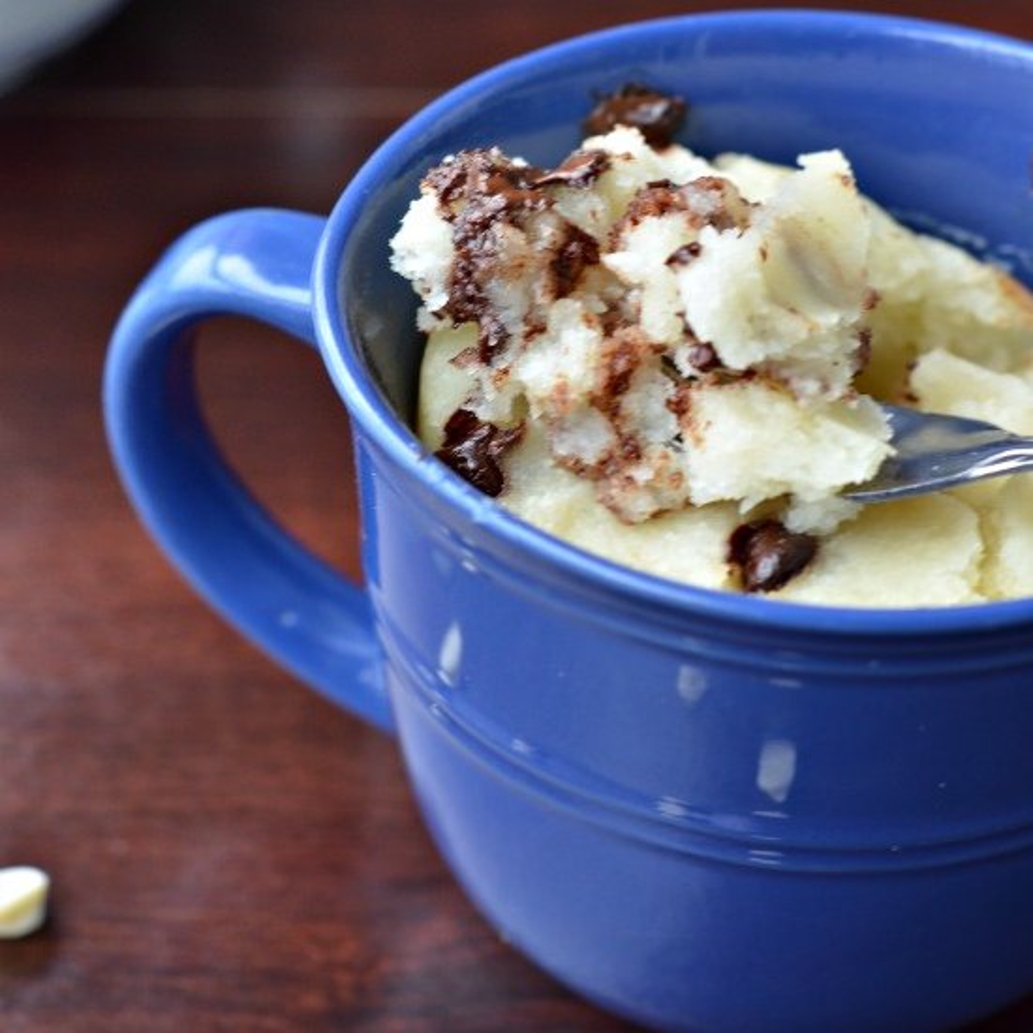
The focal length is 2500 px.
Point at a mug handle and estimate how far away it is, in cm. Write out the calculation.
Pixel: (205, 479)
Edge pixels: (179, 243), (333, 701)
Apparent size = sqrt((333 - 179)^2 + (701 - 243)^2) = 483 px
Real size ≈ 5.8 cm
Depth = focal length * real size / apparent size = 2500 * 5.8 / 483 = 30.0 cm
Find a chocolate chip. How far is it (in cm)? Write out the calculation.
Pixel: (639, 113)
Edge pixels: (590, 113), (684, 115)
Apparent size = sqrt((684 - 590)^2 + (115 - 113)^2) = 94 px
Real size ≈ 1.1 cm
Depth = focal length * real size / apparent size = 2500 * 1.1 / 94 = 29.3 cm
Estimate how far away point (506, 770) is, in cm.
25.9
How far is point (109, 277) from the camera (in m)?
0.384
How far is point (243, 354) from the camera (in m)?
0.369
